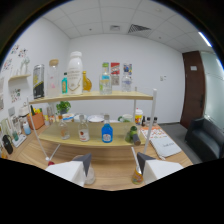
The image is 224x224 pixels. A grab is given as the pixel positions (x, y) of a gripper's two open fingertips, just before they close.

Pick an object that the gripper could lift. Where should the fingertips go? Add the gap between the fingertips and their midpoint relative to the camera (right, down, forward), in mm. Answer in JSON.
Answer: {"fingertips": [[46, 165], [53, 161]], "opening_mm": 41, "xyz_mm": [-268, 220, 253]}

